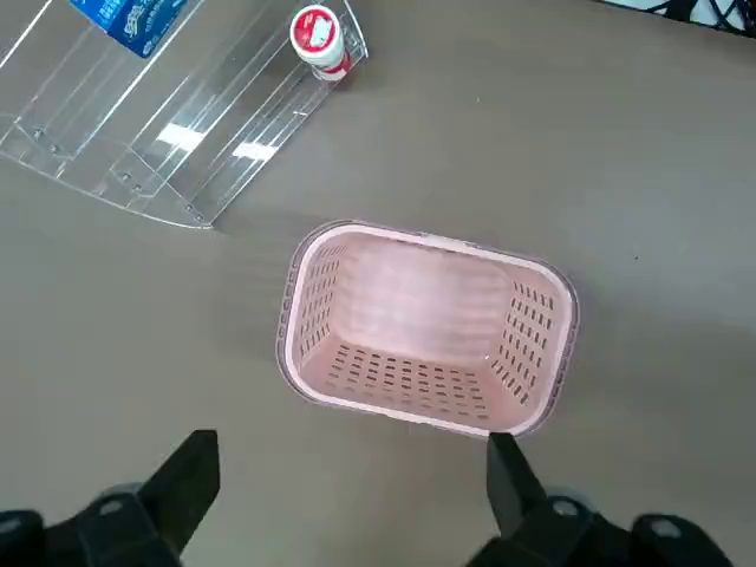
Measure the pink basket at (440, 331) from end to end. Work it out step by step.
Real span ≈ 29.6 cm
Opposite edges: (285, 300), (567, 358)
Span in pixels = √((567 − 285)² + (358 − 300)²) = 288 px
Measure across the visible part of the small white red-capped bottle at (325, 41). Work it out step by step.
Real span ≈ 5.2 cm
Opposite edges: (299, 55), (343, 33)
Span in pixels = √((343 − 299)² + (55 − 33)²) = 49 px
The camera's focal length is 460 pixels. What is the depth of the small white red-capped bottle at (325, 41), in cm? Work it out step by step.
Depth = focal length × real span / span in pixels = 460 × 5.2 / 49 = 48.8 cm
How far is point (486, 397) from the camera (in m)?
0.563
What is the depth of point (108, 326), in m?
0.670
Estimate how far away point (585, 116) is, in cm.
59.7
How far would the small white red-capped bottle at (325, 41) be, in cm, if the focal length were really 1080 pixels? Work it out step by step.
Depth = focal length × real span / span in pixels = 1080 × 5.2 / 49 = 114.6 cm
